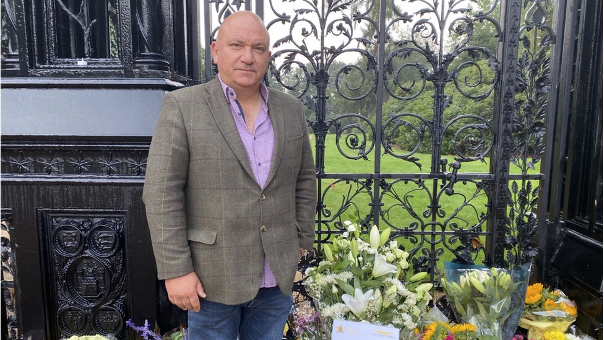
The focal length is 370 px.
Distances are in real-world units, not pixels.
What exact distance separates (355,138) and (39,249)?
2.10 metres

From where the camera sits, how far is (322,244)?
2.87 metres

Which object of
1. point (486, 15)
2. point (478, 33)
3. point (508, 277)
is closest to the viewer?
point (508, 277)

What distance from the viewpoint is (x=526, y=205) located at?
2.71m

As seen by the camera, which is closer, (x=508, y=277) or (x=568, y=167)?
(x=508, y=277)

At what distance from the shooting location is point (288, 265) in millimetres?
1639

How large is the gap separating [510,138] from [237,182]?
6.47 ft

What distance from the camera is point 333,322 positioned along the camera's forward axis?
1647 mm

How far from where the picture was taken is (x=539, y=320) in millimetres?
2295

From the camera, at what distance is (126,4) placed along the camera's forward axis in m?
2.18

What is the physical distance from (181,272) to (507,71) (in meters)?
2.33

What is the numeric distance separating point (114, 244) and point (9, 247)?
78cm

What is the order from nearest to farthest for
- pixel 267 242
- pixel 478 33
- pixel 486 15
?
pixel 267 242, pixel 486 15, pixel 478 33

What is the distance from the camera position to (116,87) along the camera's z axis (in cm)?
221

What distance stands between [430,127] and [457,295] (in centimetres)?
109

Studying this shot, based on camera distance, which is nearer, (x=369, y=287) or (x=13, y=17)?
(x=369, y=287)

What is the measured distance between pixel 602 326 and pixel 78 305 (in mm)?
3302

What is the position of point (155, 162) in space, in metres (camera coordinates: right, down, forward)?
(-0.57, -0.03, 1.45)

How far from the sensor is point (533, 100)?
256 cm

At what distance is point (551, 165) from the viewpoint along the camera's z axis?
2.68 meters

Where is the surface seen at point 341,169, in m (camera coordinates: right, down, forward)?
(0.64, -0.01, 5.98)

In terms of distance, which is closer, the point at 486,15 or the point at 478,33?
the point at 486,15

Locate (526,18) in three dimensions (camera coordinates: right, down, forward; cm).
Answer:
(150, -101, 248)
